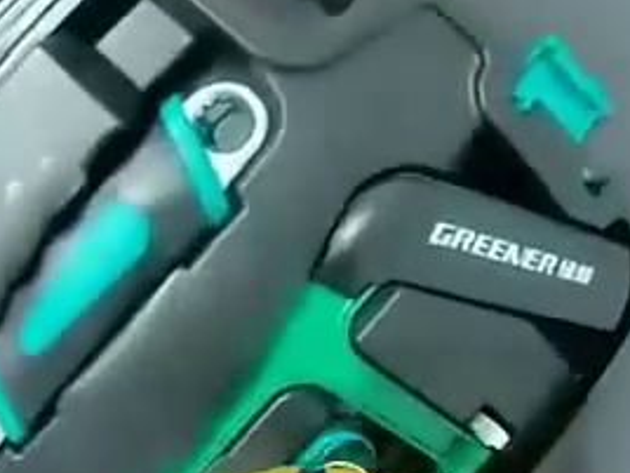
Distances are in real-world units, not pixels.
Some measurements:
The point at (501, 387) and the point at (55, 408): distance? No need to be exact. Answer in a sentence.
In the real scene, the point at (501, 387) and the point at (55, 408) are separated by 0.12 metres, point to point.
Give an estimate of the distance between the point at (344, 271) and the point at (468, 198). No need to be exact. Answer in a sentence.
The point at (468, 198) lies at a distance from the point at (344, 271) of about 0.04 metres.
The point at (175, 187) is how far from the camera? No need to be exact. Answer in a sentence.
In this image, the depth of the point at (175, 187) is roughly 0.11 metres.
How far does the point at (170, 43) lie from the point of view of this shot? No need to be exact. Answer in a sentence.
The camera sees the point at (170, 43) at a depth of 0.13 metres.
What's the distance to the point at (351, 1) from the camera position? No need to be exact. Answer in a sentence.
The z-distance from the camera to the point at (351, 1) is 0.12 metres.
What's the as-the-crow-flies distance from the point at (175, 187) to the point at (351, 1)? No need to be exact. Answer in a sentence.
The vector from the point at (175, 187) to the point at (351, 1) has a length of 0.07 metres.
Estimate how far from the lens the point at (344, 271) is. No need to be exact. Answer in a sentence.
The depth of the point at (344, 271) is 0.12 metres.
